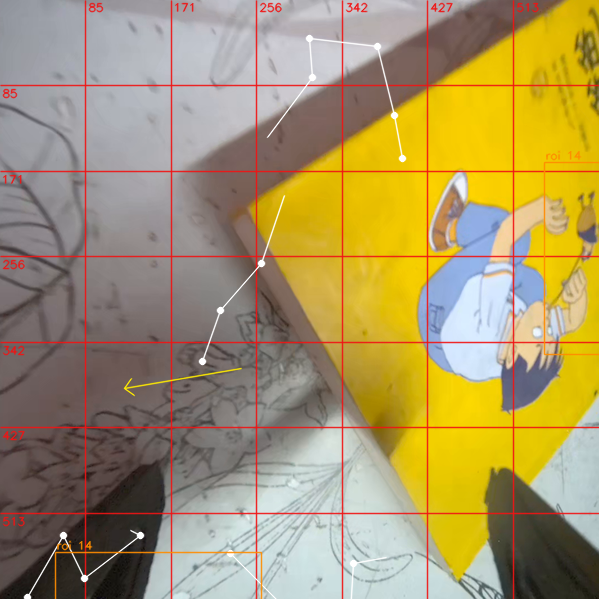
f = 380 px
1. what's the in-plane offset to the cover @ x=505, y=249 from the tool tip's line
Right: 0.063 metres, then up: 0.038 metres
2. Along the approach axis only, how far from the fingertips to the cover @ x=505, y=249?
Roughly 0.055 metres
